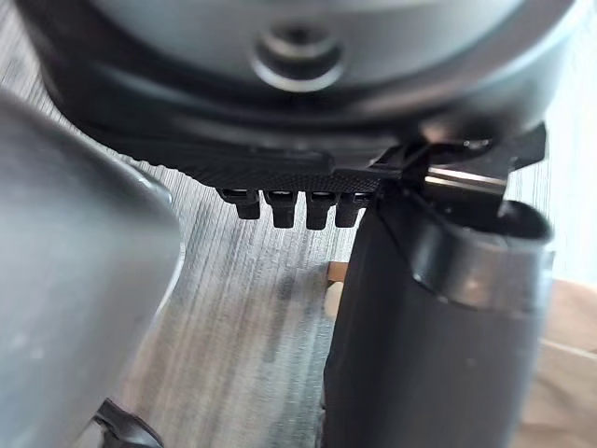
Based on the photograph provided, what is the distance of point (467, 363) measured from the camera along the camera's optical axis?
0.047 meters

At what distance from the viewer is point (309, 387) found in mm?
631

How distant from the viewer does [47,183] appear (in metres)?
0.110

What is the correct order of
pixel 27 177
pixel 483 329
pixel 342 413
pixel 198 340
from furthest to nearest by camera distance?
pixel 198 340 → pixel 27 177 → pixel 342 413 → pixel 483 329

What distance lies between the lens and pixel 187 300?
557 mm

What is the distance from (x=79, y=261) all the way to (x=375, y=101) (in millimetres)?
132

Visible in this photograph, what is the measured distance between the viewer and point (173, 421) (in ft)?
1.803

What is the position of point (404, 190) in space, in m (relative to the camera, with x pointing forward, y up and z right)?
(0.060, 0.010, 0.020)

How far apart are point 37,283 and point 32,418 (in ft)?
0.173

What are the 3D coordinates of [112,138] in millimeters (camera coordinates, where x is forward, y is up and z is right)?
(55, 20, -39)

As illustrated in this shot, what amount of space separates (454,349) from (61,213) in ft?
0.470

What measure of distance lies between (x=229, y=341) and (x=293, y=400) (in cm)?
20.0

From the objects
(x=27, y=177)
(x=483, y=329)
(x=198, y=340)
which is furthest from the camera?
(x=198, y=340)

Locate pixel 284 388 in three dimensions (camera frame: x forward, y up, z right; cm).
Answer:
(61.5, -32.9, -5.9)

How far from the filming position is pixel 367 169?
0.065 m

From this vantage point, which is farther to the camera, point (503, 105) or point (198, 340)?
point (198, 340)

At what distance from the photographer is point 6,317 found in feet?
0.314

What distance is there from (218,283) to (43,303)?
48.2 centimetres

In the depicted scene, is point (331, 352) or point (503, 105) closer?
point (503, 105)

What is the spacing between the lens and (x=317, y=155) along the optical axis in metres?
0.059

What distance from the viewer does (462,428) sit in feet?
0.159

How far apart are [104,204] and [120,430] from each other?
584 millimetres
